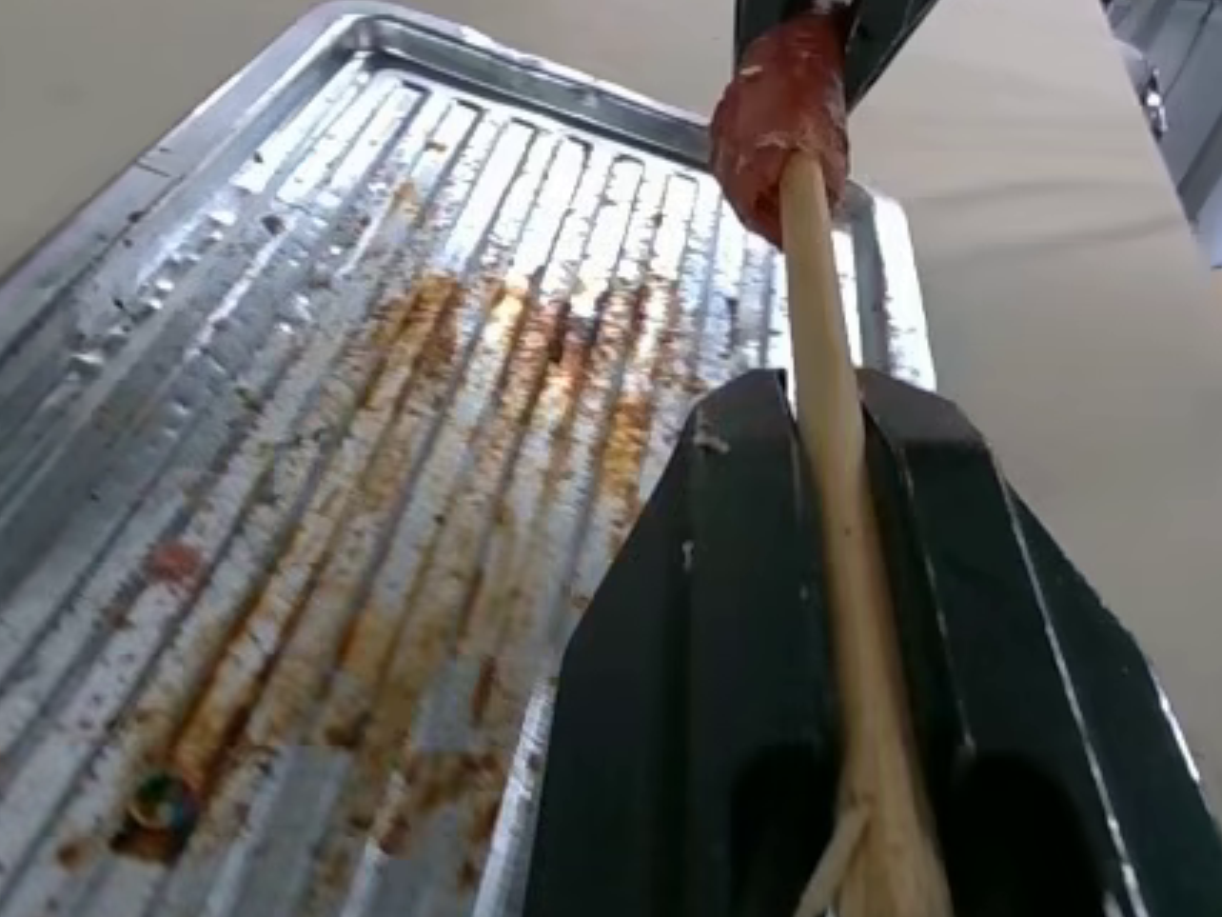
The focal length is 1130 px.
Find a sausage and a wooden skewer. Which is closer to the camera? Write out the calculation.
Sausage: pixel (778, 112), depth ≈ 13.9 cm
Wooden skewer: pixel (880, 875), depth ≈ 6.0 cm
Compare the depths: 6.0 < 13.9
Closer to the camera: wooden skewer
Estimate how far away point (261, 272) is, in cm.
18.9
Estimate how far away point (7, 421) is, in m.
0.148
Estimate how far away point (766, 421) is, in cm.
8.2
